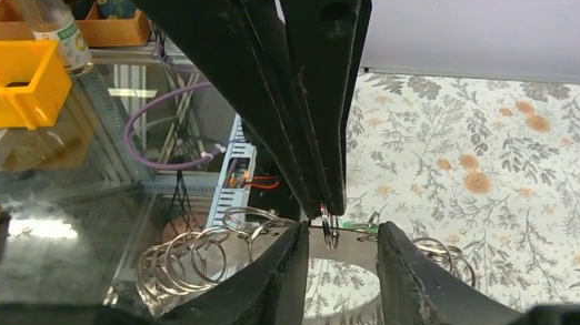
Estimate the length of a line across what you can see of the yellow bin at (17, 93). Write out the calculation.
Real span ≈ 13.7 cm
Edges: (28, 41), (28, 129)
Span in the image = 129 - 41 = 88 px
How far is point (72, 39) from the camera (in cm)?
68.3
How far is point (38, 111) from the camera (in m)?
0.619
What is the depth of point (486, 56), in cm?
82.5
